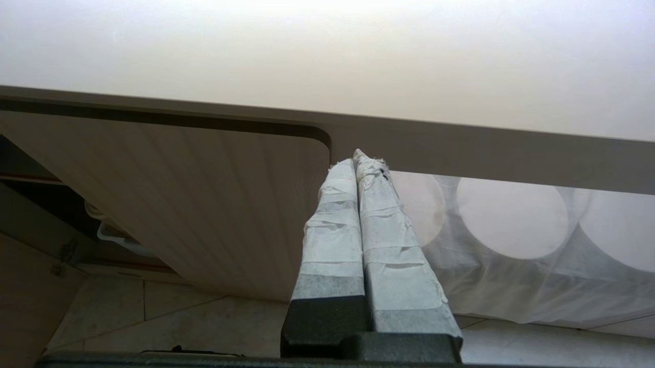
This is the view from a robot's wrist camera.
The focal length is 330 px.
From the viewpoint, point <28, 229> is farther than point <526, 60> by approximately 53.8 cm.
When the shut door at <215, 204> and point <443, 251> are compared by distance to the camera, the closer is the shut door at <215, 204>.
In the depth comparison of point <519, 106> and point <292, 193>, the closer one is point <519, 106>.
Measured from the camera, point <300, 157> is 34.6 cm away.
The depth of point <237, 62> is 32.1 cm.
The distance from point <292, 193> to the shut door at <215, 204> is 13.2 cm.
